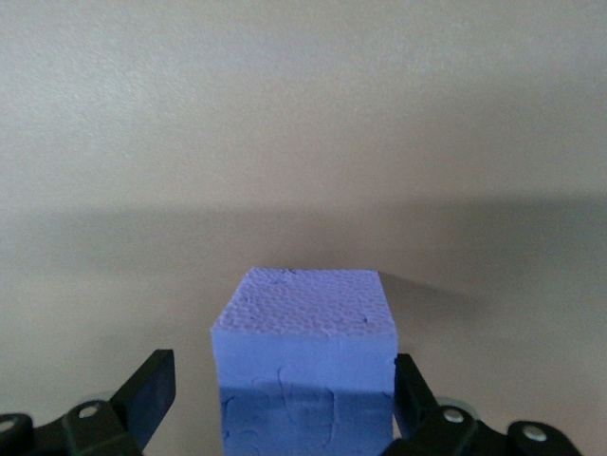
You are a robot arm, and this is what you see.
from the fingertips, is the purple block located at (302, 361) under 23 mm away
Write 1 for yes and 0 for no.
0

